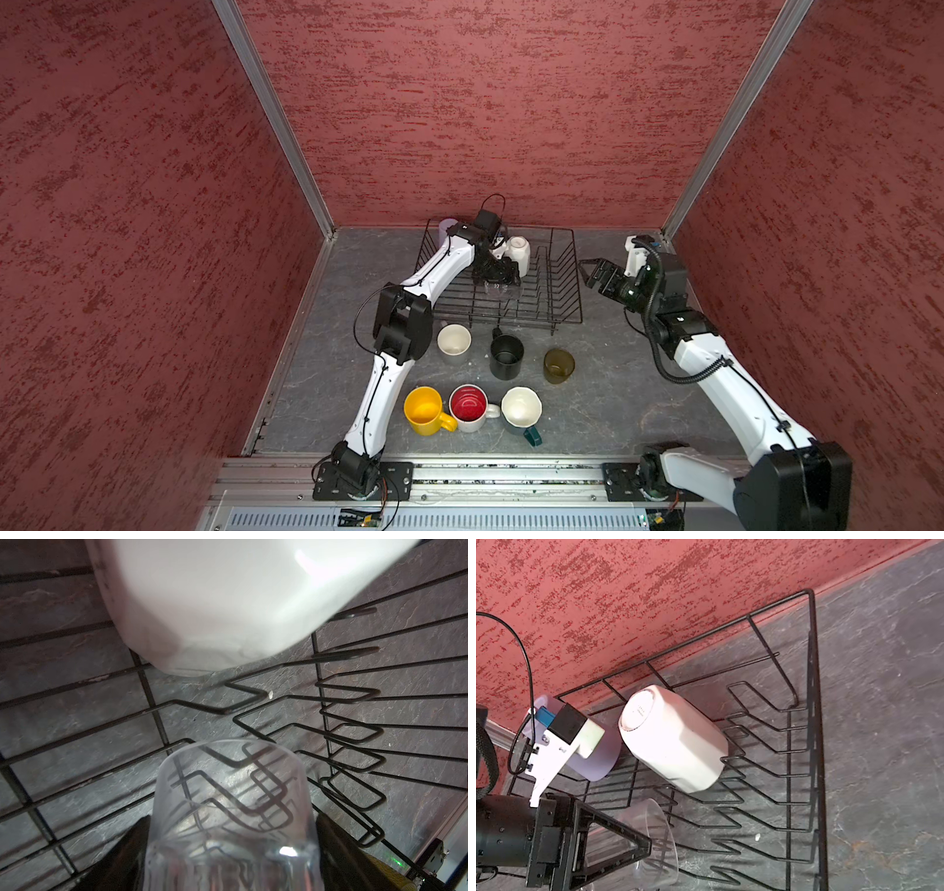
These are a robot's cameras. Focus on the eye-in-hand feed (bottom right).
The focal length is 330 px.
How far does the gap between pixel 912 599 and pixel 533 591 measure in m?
0.490

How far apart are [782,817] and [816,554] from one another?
0.305m

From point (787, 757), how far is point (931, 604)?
203 mm

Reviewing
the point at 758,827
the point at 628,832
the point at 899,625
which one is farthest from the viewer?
the point at 899,625

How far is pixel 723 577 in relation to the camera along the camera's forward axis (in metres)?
0.468

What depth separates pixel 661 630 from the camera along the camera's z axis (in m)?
0.546

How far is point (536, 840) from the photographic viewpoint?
0.793ft

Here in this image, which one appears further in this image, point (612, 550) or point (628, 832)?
point (612, 550)

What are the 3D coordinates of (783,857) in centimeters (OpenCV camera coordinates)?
(7.1, 13.1, 33.1)

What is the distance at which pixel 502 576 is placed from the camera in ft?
1.515

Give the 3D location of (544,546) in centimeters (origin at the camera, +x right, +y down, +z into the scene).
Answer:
(-21.8, -20.5, 42.7)

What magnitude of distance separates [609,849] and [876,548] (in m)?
0.445

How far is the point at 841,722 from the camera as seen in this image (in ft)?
1.206

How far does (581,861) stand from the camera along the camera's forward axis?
250 mm

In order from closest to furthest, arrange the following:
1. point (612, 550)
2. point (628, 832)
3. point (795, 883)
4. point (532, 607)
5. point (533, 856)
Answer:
point (533, 856)
point (628, 832)
point (795, 883)
point (612, 550)
point (532, 607)

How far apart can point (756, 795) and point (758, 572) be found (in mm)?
273

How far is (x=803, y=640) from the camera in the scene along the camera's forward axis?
446 mm

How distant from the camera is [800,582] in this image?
0.478 meters

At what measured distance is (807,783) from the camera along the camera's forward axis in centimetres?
35.4

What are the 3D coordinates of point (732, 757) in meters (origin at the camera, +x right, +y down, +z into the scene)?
(0.026, 0.051, 0.419)

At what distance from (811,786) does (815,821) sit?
35 millimetres

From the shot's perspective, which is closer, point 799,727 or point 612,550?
point 799,727

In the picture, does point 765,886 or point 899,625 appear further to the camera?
point 899,625
